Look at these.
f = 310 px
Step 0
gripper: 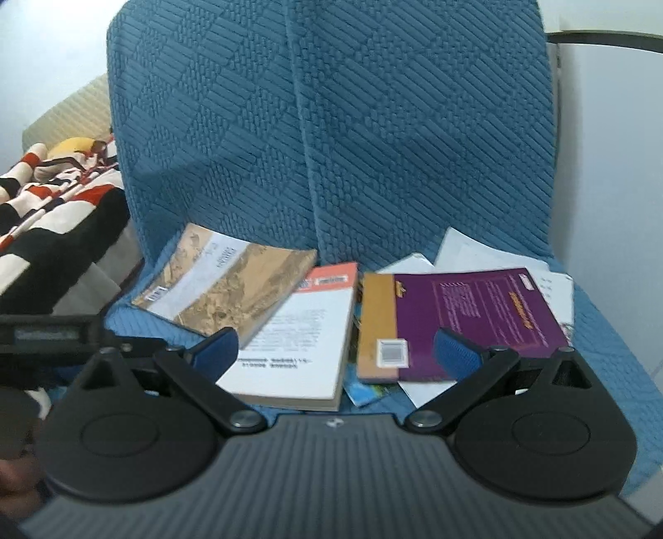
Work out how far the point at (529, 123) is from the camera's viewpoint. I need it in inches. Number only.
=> 13.1
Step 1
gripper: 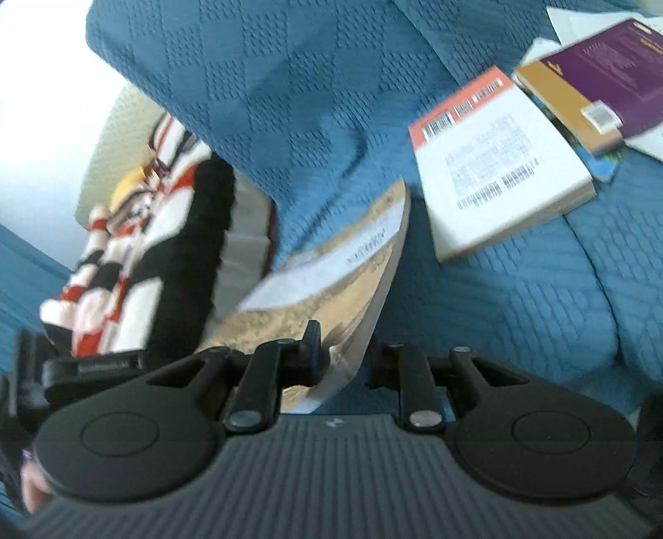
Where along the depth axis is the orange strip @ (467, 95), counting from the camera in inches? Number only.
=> 12.0
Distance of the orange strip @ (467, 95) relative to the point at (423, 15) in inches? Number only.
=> 4.3
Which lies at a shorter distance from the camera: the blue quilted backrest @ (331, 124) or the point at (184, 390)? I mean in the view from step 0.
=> point at (184, 390)
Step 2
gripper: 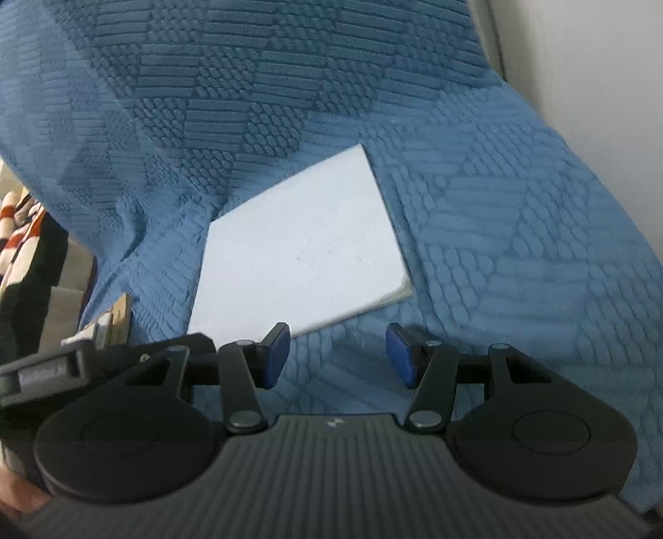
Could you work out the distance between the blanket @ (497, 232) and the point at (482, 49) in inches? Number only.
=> 8.3
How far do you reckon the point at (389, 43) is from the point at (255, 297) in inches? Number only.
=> 10.5
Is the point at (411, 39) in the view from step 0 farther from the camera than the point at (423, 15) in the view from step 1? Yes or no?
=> Yes.
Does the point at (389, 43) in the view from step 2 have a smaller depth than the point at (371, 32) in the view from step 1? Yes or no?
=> Yes.
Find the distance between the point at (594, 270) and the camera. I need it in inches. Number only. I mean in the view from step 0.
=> 14.9
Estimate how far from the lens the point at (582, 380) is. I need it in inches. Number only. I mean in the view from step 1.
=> 5.4
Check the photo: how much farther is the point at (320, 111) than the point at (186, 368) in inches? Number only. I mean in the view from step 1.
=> 13.5
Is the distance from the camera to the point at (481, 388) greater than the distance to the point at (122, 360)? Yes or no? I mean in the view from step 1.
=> No.
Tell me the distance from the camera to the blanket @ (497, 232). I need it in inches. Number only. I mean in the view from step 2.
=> 7.0
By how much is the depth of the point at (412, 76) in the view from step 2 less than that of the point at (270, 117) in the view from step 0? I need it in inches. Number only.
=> 4.6
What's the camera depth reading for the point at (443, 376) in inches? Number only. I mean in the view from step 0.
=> 9.7
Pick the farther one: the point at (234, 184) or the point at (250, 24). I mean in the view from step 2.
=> point at (234, 184)
